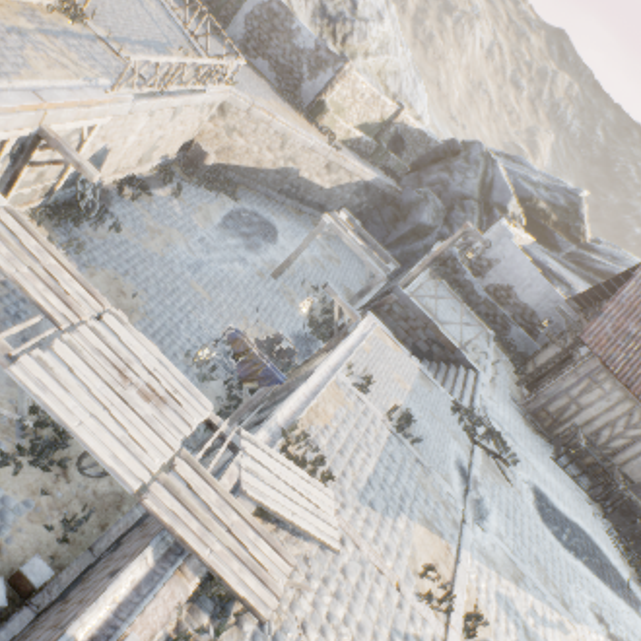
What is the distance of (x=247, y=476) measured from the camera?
328 inches

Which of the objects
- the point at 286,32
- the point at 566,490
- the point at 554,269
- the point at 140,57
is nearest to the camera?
the point at 140,57

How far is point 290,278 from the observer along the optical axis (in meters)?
25.1

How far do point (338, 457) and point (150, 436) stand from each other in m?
4.45

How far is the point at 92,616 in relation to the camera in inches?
214

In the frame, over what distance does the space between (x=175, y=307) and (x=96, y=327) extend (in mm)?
9139

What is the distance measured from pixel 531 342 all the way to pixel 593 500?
8302 mm

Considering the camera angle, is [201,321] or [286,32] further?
[286,32]

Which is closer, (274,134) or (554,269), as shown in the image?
(274,134)

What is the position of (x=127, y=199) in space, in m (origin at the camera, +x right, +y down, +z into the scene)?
(-6.27, -3.86, 19.61)

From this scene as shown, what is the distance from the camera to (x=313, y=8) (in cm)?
3746

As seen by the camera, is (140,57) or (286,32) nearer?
(140,57)

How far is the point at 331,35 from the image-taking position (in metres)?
37.8

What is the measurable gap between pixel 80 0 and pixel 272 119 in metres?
9.60

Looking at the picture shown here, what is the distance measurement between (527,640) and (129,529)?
7.44m

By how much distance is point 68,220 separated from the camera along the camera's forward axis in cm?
1624

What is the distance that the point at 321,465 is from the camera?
10295 millimetres

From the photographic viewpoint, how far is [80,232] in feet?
53.4

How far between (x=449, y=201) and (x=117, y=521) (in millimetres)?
30241

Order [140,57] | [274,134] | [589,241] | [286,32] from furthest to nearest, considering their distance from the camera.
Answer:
[589,241]
[286,32]
[274,134]
[140,57]

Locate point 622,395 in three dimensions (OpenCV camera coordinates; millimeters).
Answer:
(9673, 2544, 21712)

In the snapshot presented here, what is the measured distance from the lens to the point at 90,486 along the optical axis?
10678mm

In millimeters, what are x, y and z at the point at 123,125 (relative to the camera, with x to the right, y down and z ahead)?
(-5469, -5313, 16877)
